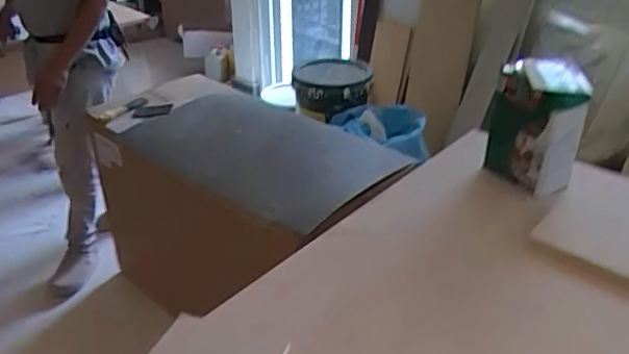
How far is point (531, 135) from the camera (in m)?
1.129
